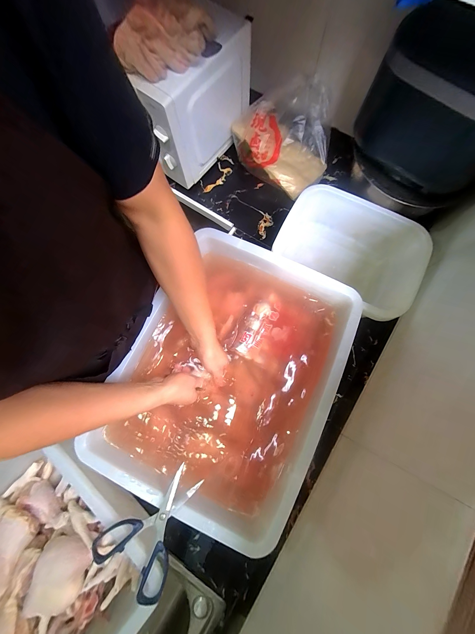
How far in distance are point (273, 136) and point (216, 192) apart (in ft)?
0.64

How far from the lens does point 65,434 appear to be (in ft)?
1.07

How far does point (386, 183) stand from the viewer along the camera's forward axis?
527 millimetres

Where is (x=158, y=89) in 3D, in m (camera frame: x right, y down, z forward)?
(-0.144, -0.415, 0.445)

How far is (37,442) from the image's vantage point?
11.89 inches

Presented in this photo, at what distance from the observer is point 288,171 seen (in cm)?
62.9

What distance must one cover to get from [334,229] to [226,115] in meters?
0.38

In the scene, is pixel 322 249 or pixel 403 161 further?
pixel 322 249

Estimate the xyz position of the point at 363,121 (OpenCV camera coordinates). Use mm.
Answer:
(245, -380, 472)

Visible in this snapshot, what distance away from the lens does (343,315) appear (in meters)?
0.50

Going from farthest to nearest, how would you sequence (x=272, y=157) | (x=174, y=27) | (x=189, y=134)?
(x=272, y=157) > (x=189, y=134) > (x=174, y=27)

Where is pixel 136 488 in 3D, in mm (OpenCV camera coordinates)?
(-168, 285, 404)

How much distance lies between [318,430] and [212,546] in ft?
1.15

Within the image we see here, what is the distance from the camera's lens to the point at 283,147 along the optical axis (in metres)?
0.62

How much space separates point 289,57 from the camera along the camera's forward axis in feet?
2.23

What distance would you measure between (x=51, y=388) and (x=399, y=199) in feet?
2.31

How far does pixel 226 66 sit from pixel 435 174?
463mm

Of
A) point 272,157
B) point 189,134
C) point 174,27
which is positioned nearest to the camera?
point 174,27

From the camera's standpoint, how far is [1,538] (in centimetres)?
43.8

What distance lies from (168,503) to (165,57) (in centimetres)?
76.8

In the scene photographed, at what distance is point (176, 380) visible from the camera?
45.0 cm

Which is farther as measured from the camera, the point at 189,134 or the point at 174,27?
the point at 189,134

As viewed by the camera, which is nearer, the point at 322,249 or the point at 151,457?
the point at 151,457
